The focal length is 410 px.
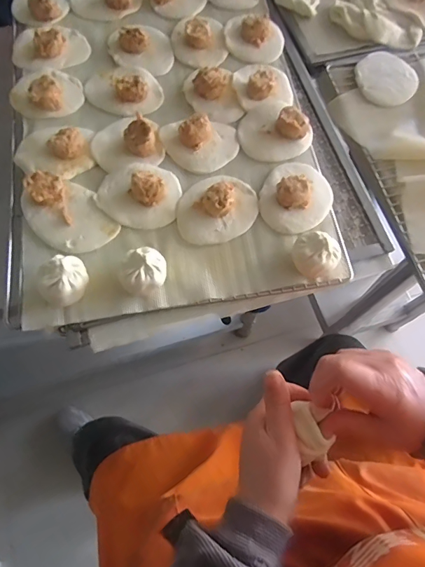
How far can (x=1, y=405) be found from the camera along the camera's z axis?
114.5 cm

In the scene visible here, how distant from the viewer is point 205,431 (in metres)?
0.672

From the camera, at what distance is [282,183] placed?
49.6cm

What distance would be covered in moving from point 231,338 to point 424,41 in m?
0.848

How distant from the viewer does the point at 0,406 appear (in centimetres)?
114.4

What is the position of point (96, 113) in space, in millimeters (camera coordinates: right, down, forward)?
(-157, -231, 567)

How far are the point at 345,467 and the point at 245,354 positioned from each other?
75.0cm

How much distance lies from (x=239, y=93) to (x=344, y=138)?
0.520ft

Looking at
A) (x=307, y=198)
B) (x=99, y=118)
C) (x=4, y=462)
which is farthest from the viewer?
(x=4, y=462)

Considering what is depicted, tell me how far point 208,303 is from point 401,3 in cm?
61.8

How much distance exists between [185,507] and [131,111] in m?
0.510

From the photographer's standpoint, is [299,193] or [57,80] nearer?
[299,193]

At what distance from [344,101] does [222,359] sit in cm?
82.7

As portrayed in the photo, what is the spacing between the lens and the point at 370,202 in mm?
538

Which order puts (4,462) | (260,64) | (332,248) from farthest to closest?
(4,462)
(260,64)
(332,248)

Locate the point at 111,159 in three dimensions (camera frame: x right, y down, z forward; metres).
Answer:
(-0.129, -0.159, 0.534)

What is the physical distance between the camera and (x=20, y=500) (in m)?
1.134

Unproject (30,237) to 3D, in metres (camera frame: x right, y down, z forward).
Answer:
(-0.214, -0.054, 0.488)

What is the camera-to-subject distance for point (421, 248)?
0.509m

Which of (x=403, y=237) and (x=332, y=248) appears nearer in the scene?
(x=332, y=248)

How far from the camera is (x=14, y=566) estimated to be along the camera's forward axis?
3.479ft

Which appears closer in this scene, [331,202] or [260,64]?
[331,202]

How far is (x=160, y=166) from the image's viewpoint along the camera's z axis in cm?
53.2
